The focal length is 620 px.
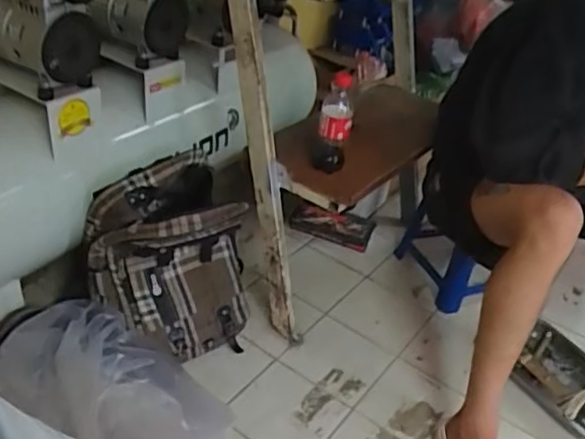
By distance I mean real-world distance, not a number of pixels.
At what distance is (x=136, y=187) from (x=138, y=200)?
0.03 meters

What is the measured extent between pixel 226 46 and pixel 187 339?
568 millimetres

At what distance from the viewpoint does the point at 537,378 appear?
1.33m

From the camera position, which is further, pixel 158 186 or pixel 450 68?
pixel 450 68

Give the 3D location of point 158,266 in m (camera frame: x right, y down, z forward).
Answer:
(-0.250, 0.087, 1.151)

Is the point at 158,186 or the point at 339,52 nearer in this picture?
the point at 158,186

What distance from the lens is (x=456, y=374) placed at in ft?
4.39

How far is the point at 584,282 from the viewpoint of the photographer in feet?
5.37

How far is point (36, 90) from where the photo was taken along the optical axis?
95.4cm

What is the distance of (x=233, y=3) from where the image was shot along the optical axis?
3.166ft

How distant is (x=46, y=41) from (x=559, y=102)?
2.716ft

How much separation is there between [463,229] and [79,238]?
0.77m

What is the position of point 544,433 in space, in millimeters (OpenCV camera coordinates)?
(503, 427, 1232)

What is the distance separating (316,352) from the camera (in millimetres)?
1314

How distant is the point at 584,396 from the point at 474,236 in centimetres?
40.6

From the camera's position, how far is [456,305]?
4.901 feet

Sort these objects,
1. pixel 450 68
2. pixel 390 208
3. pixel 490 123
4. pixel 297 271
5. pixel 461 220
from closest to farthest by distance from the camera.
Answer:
pixel 490 123, pixel 461 220, pixel 297 271, pixel 390 208, pixel 450 68

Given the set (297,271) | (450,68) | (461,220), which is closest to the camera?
(461,220)

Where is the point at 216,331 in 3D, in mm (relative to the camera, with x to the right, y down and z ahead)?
(-151, 222, 1227)

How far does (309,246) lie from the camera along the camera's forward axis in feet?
5.20

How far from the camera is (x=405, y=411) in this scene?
1.24 meters

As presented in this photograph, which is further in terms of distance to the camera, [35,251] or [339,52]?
[339,52]

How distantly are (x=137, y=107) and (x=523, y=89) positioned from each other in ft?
2.30
